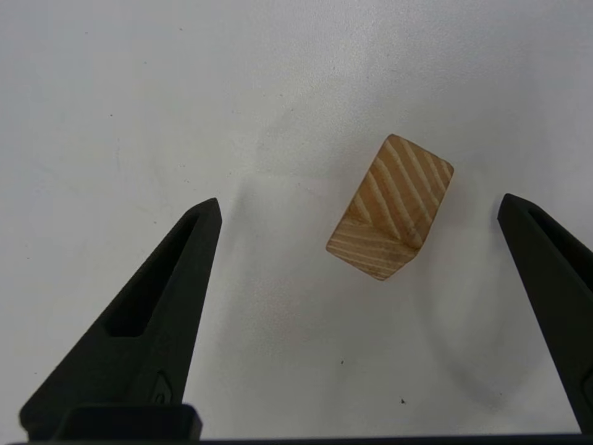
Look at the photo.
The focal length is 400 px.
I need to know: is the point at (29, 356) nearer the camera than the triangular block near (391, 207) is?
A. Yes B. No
B
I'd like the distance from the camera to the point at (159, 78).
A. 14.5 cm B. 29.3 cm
A
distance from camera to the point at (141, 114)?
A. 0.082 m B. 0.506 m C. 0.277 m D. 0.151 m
D
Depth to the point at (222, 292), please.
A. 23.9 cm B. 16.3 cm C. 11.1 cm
B
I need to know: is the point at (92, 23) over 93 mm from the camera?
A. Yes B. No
A
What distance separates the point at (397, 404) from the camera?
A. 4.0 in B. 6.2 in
B
